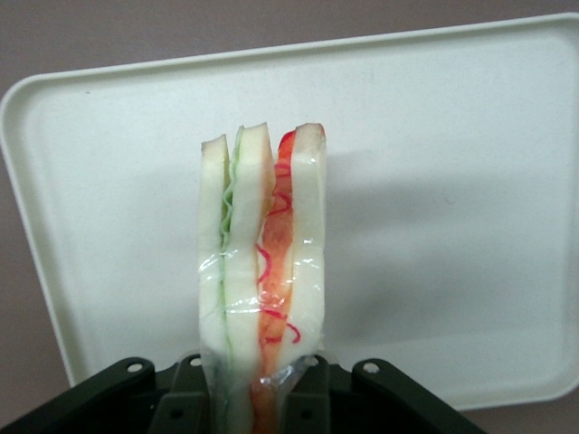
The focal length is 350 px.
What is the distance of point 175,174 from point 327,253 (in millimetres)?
115

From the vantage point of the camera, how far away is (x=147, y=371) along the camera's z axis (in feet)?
0.34

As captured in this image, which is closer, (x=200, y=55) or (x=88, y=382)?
(x=88, y=382)

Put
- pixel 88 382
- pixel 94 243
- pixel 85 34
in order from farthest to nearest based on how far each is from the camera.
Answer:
pixel 94 243 → pixel 85 34 → pixel 88 382

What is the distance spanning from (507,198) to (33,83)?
318 millimetres

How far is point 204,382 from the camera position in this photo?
10.5cm

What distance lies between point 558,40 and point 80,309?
0.36 meters

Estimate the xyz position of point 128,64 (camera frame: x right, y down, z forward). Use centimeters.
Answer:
(-10.1, -9.8, 21.6)

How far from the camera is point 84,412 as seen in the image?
0.297ft

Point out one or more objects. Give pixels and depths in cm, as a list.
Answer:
- sandwich (263, 272): 11.3 cm
- tray (434, 136): 22.9 cm

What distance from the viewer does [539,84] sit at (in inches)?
8.81

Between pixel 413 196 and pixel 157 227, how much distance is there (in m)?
0.17

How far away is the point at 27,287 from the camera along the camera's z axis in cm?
24.7

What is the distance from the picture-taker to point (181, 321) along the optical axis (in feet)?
0.83

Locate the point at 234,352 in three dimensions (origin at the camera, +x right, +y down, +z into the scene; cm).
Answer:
(-1.7, 4.0, 10.7)

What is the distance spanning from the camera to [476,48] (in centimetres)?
21.9

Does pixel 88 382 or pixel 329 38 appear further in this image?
pixel 329 38

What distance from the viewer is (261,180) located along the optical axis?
0.378ft
